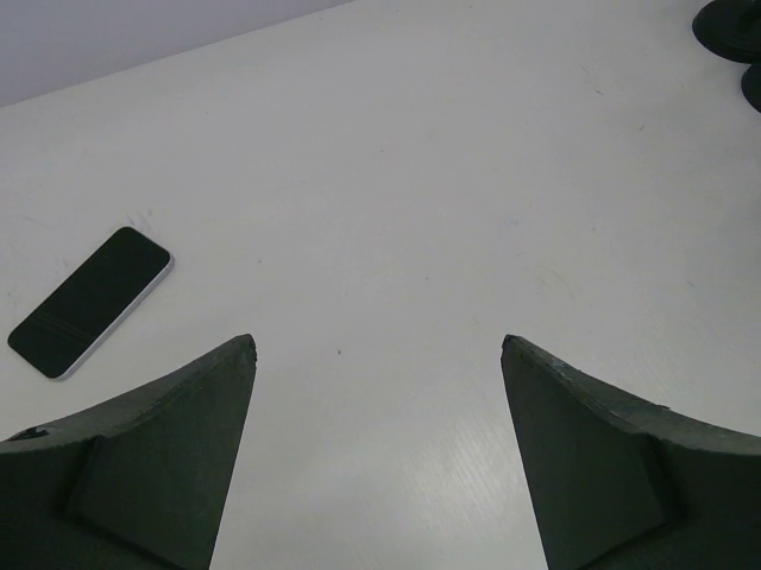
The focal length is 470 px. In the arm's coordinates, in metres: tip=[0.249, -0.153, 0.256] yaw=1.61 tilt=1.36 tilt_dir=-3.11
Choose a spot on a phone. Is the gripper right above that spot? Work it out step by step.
Phone: pixel (89, 301)
Spot straight below the gripper: (381, 456)
Offset right in the picture ≈ -0.264 m
Offset up in the picture ≈ 0.131 m
Picture right, in the arm's axes = (cos(yaw), sin(yaw)) = (cos(1.61), sin(1.61)) = (-0.039, 0.999)
Picture up, in the arm's axes = (-sin(yaw), cos(yaw)) = (-0.999, -0.039)
Move = offset right × picture right + offset up × picture up = -0.264 × (-0.039, 0.999) + 0.131 × (-0.999, -0.039) = (-0.121, -0.269) m
New position = tip + move = (0.249, -0.153) + (-0.121, -0.269) = (0.128, -0.422) m
Distance to move = √((-0.121)² + (-0.269)²) = 0.295 m
Lined up (within 0.02 m)? 0.295 ≥ 0.02, so no
